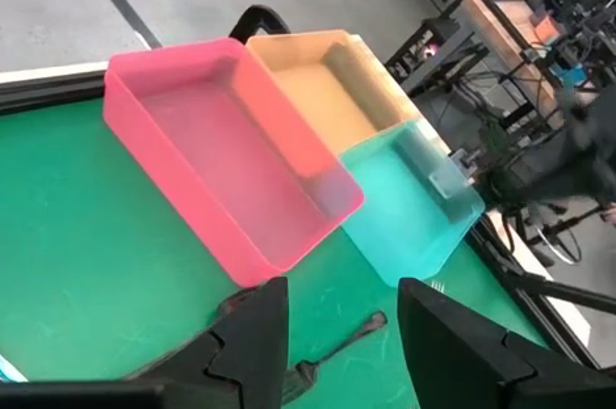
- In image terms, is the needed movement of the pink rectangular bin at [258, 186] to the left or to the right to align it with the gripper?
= right
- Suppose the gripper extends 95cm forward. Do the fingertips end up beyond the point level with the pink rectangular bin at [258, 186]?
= Yep.
